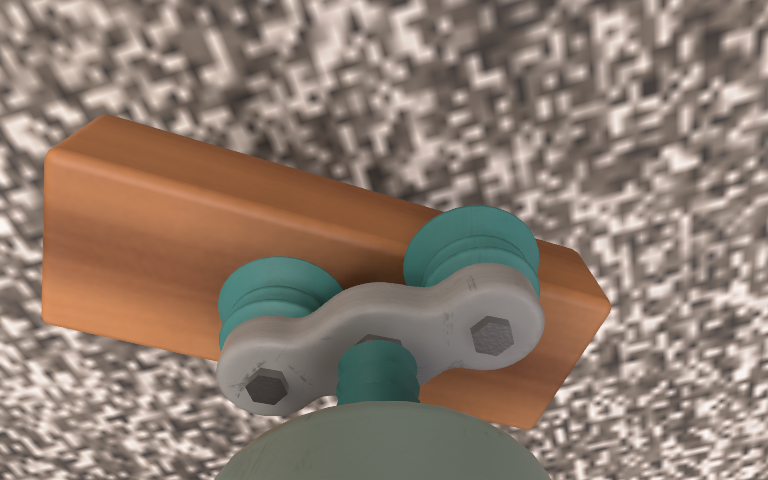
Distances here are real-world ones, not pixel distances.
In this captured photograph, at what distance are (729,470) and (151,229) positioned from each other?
0.37 metres

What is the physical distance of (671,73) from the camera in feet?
0.68

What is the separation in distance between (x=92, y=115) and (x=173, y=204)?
0.12 metres

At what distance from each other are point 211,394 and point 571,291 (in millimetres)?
215

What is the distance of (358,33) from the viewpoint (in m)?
0.20

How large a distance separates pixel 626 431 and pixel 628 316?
0.282ft

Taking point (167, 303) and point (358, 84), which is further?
point (358, 84)

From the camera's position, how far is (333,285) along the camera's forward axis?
0.427ft

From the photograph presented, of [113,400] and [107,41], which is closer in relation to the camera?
[107,41]

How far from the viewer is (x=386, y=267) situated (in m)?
0.13

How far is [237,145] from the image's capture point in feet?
0.71

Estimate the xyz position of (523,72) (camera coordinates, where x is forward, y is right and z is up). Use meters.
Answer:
(0.206, 0.054, 0.064)

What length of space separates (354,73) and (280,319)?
121mm

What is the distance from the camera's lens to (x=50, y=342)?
263 millimetres

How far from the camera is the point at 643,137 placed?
0.22m

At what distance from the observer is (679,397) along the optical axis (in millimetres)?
297

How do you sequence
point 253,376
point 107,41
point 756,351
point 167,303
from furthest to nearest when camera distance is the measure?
point 756,351, point 107,41, point 167,303, point 253,376

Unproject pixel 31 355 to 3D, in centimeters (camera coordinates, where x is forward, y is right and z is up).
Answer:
(26.7, -17.6, -5.8)

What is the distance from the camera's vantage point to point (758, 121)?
8.61 inches

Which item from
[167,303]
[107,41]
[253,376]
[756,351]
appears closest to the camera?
[253,376]

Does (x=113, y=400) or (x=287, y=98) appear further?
(x=113, y=400)

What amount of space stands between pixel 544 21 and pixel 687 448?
267mm

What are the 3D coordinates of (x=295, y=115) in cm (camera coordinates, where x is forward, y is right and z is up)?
(21.1, -3.5, 4.9)
